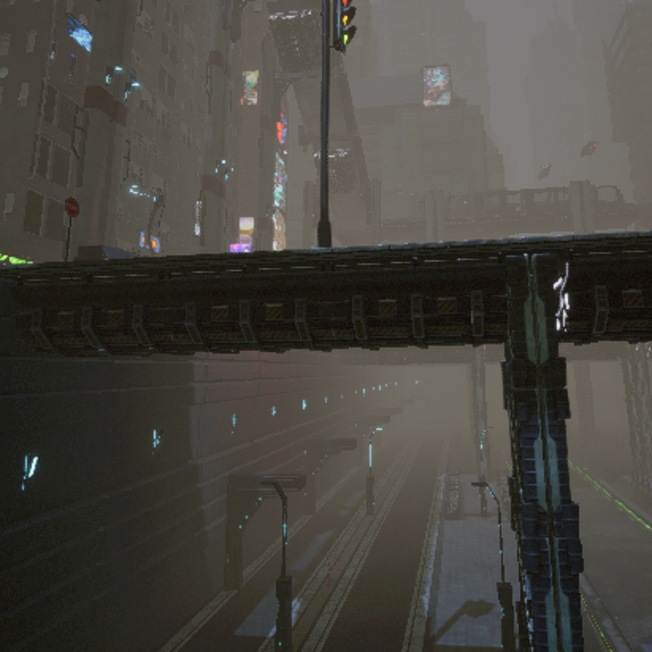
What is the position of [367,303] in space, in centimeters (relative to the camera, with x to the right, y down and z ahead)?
(100, -57, 1155)

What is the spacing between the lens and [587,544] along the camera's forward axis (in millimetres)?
30729

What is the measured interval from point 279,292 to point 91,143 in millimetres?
15794

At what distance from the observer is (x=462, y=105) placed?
73.6 meters

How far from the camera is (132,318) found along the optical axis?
1302cm

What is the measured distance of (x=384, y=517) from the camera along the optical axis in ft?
115

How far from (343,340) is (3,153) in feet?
77.8

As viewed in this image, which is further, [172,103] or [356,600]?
[172,103]

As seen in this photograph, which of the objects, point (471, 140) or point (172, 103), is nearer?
point (172, 103)

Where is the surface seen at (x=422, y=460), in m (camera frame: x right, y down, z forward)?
(10.76, 14.10, 55.54)

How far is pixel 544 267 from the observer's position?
10.9 m

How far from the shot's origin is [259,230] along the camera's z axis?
42149 millimetres

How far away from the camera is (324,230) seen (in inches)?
602

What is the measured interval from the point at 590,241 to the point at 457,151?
66142 mm

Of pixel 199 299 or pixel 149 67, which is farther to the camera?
pixel 149 67

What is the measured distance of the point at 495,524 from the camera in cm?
3216

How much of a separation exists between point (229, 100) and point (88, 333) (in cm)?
2755

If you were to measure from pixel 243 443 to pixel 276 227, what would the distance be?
3807 centimetres

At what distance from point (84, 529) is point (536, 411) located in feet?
43.6

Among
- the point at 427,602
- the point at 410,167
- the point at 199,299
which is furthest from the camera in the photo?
the point at 410,167

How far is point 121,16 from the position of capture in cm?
2468

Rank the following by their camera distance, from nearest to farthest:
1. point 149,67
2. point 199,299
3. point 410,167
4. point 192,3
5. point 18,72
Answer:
point 199,299 < point 18,72 < point 149,67 < point 192,3 < point 410,167

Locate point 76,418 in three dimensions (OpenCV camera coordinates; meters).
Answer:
(-6.96, 2.47, 16.00)
